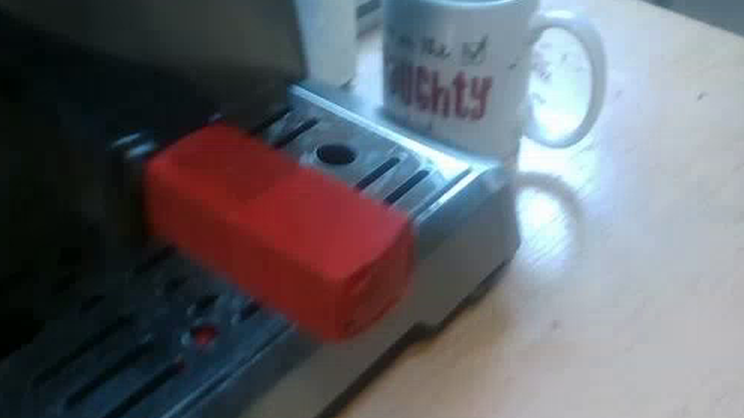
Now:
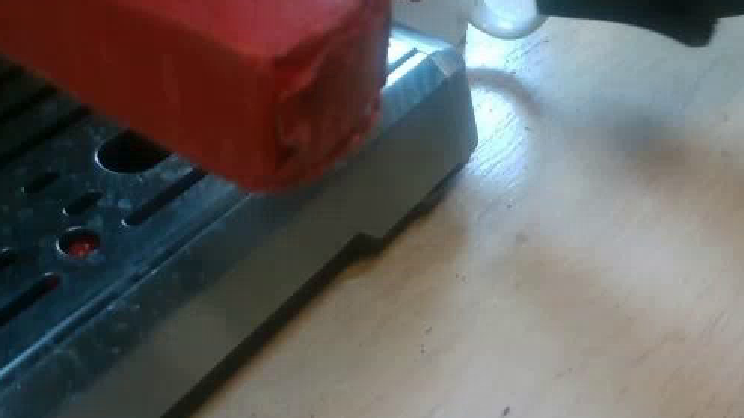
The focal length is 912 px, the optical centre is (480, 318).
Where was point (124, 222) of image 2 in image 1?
[236, 316]
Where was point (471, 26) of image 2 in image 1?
[524, 137]
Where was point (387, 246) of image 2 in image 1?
[441, 331]
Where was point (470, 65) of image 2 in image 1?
[522, 171]
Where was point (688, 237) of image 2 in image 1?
[702, 325]
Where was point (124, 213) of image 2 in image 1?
[236, 308]
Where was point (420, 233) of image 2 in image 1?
[469, 319]
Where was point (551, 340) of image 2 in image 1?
[576, 414]
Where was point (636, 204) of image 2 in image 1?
[657, 295]
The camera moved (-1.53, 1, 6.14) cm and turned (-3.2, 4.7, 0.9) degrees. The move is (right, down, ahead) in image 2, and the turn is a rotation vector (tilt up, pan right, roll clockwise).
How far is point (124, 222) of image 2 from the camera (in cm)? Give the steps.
In image 1: (236, 316)
Lens distortion: small
With the camera's turn undone = (236, 316) rotated by (3.2, -4.7, -0.9) degrees = (153, 269)
Shift in y = 269 - 222 = 47 px
Pixels from centre = 269 - 318 = -49 px
Depth = (focal length * move down - pixels from centre * move ahead) / shift = (912 * 1 - (-49) * 6.14) / 47 = (912 - (-300.86)) / 47 = 1212.86 / 47 = 25.8 cm
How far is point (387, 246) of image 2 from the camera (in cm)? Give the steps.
In image 1: (441, 331)
Lens distortion: small
With the camera's turn undone = (441, 331) rotated by (3.2, -4.7, -0.9) degrees = (365, 281)
Shift in y = 281 - 246 = 35 px
Pixels from centre = 281 - 318 = -37 px
Depth = (focal length * move down - pixels from centre * move ahead) / shift = (912 * 1 - (-37) * 6.14) / 35 = (912 - (-227.18)) / 35 = 1139.18 / 35 = 32.5 cm
